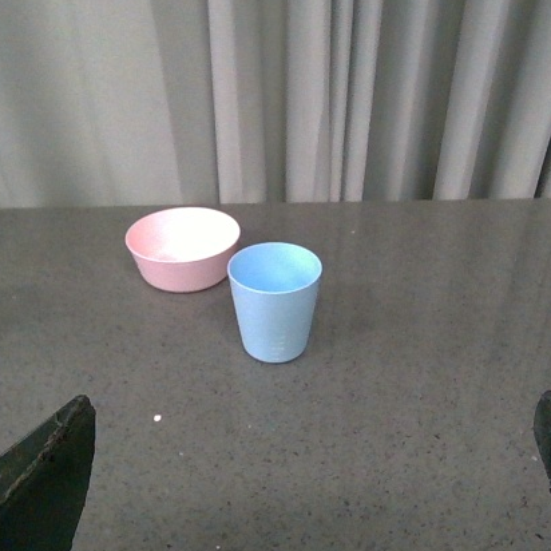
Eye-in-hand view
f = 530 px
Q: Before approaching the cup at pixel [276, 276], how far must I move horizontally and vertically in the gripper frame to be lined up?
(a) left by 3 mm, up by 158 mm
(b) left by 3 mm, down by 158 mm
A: (b)
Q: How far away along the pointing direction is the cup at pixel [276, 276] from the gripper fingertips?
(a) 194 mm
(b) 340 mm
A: (b)
